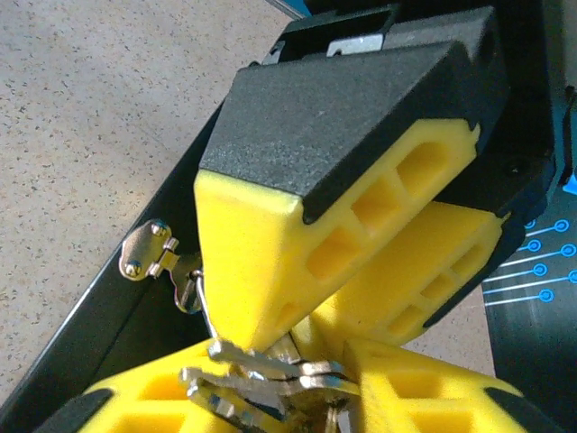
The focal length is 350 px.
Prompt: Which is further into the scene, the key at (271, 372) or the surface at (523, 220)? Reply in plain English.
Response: The more distant is the surface at (523, 220).

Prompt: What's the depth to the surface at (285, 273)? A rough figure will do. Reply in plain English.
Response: Around 63 mm.

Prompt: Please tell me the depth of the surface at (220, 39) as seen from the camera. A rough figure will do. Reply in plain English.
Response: The surface at (220, 39) sits about 426 mm away.

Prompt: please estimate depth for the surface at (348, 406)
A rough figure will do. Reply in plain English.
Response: Close to 77 mm.

